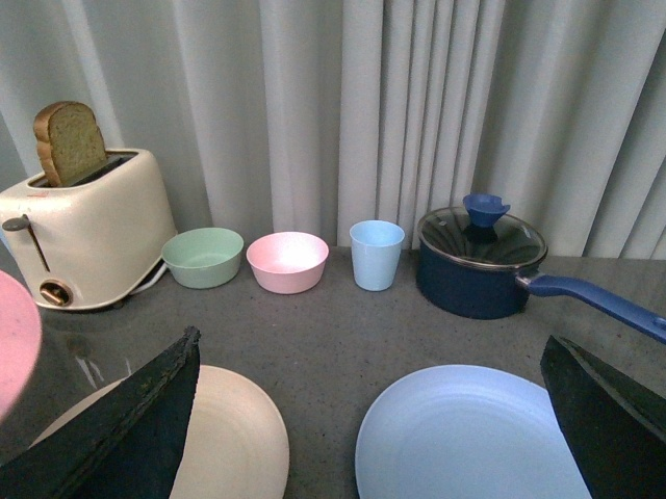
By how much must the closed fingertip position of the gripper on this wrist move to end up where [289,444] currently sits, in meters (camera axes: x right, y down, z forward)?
(-0.048, 0.154, 0.283)

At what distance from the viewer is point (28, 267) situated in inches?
19.60

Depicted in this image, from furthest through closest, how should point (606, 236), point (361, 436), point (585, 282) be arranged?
point (606, 236), point (585, 282), point (361, 436)

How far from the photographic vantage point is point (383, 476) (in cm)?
34.3

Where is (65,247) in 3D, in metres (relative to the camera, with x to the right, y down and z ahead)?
(-0.315, -0.008, 0.481)

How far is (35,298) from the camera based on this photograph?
0.53 metres

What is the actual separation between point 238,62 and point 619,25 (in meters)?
0.50

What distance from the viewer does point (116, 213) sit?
0.53 metres

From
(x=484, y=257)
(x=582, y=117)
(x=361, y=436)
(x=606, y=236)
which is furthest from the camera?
(x=606, y=236)

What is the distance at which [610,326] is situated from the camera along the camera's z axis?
524mm

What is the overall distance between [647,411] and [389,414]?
34.3cm

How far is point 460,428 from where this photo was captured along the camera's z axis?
0.39m

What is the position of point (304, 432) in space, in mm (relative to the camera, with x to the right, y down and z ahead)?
(-28, 170, 393)

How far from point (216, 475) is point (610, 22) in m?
0.69

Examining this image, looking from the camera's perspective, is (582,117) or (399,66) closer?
(399,66)

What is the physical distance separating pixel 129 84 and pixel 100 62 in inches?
1.77

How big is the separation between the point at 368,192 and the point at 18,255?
1.539ft

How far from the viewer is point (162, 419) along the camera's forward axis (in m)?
0.08

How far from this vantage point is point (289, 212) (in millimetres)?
667

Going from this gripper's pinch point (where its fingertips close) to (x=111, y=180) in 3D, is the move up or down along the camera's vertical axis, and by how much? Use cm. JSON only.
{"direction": "up", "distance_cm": 11.8}

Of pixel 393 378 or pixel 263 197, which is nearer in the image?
pixel 393 378

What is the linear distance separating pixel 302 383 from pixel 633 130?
577mm

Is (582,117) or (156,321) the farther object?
(582,117)

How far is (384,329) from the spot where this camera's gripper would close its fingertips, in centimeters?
43.1

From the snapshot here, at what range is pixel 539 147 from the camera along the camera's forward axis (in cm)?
59.3

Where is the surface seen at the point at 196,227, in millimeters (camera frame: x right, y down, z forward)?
(-248, -50, 747)

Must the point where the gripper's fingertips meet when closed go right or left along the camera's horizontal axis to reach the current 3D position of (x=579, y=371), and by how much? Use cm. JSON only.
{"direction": "right", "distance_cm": 4.3}
